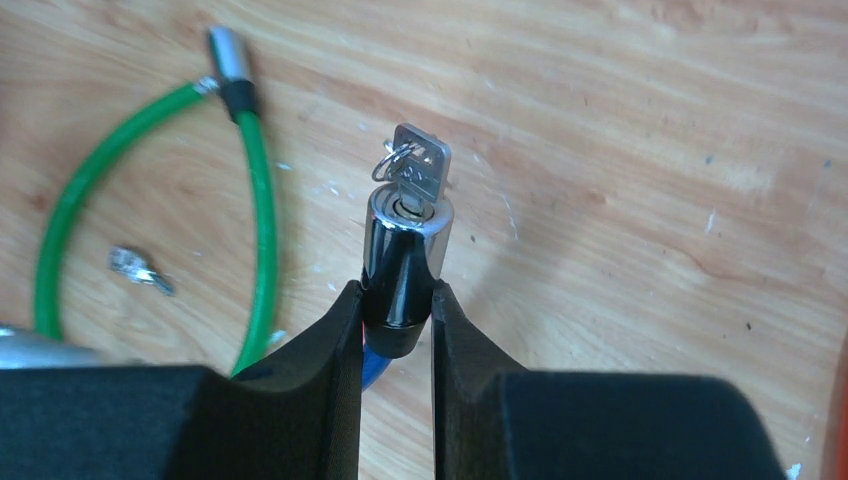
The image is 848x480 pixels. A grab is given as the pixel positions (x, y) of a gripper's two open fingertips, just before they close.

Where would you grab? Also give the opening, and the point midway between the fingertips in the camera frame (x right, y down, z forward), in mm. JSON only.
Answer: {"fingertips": [[172, 76], [173, 151]], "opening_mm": 51, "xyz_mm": [-161, -81, 279]}

